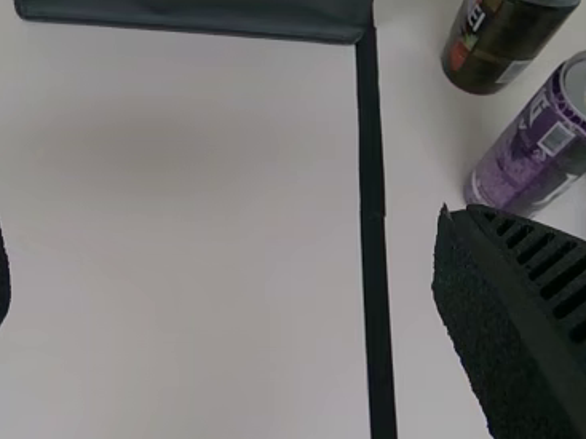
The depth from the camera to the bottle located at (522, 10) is 43.4 centimeters.
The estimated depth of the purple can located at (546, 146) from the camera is 38.1 centimeters.
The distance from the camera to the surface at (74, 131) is 47.6 centimeters.
